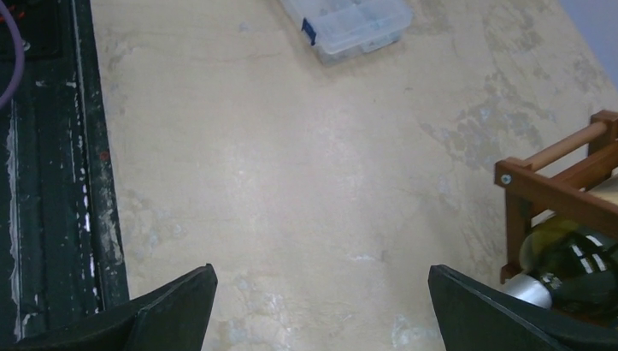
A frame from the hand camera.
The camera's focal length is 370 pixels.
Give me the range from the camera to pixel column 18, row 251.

35.8 centimeters

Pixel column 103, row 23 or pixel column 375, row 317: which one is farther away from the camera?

Pixel column 103, row 23

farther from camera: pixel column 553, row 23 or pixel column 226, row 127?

Pixel column 553, row 23

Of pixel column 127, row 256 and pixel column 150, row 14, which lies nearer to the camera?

Pixel column 127, row 256

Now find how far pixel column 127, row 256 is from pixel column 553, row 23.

69.1 centimeters

